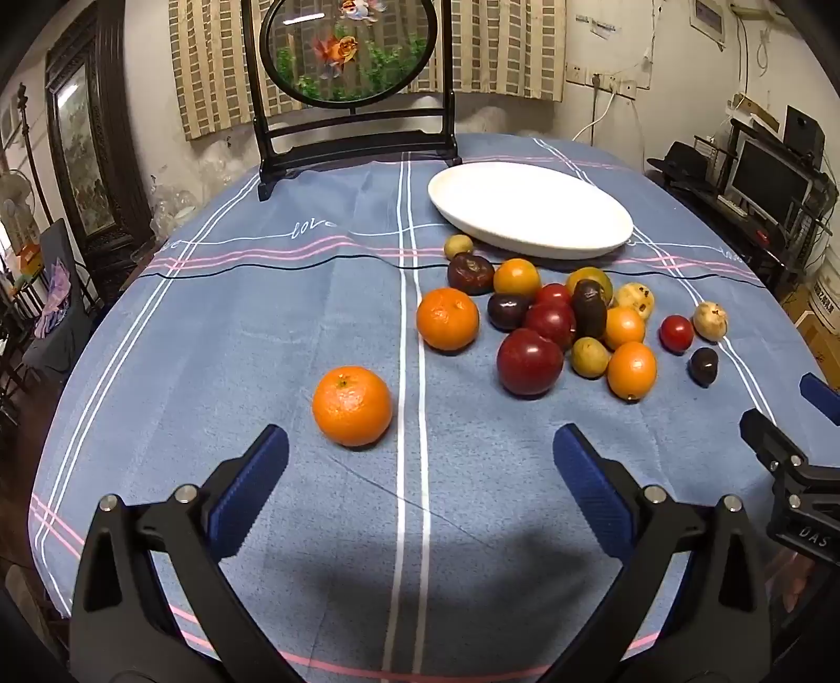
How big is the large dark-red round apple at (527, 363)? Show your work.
Actual size ≈ 3.9 cm
Opposite edges: (511, 392), (543, 337)
Apparent size = √((543 - 511)² + (392 - 337)²) = 64 px
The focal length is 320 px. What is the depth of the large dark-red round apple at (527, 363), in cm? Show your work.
Distance from the camera = focal length · actual size / apparent size = 320 · 3.9 / 64 = 19.5 cm
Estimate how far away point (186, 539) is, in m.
0.045
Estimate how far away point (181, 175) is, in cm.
101.6
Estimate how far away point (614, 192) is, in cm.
42.2
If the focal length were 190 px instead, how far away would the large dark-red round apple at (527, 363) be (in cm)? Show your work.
Distance from the camera = focal length · actual size / apparent size = 190 · 3.9 / 64 = 11.6 cm
